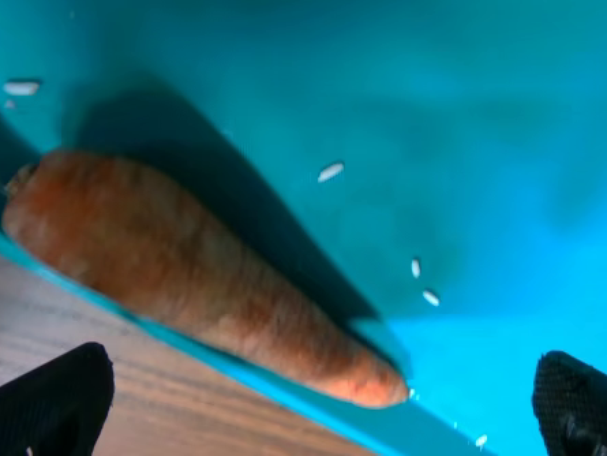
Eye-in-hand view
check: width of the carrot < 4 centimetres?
yes
